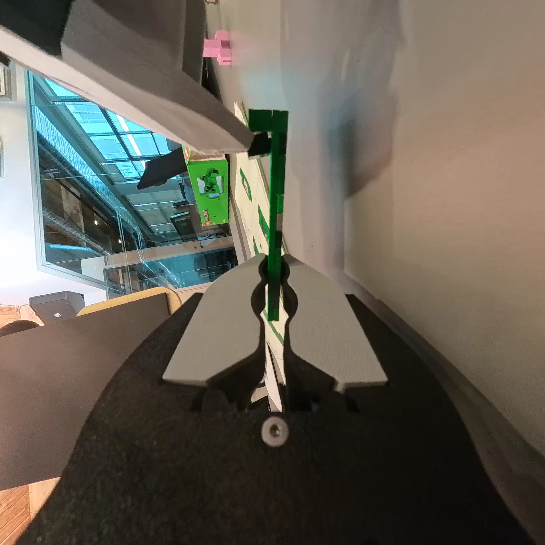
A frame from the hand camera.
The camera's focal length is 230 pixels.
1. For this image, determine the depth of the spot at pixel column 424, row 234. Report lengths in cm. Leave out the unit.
7.4
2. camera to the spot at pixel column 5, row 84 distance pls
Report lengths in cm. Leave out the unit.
258.2
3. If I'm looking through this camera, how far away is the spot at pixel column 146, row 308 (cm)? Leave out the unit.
45.8
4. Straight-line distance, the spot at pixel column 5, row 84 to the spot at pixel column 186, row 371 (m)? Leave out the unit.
4.465
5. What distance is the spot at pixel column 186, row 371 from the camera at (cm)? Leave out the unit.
6.5
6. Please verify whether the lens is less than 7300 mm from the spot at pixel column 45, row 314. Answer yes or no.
Yes.
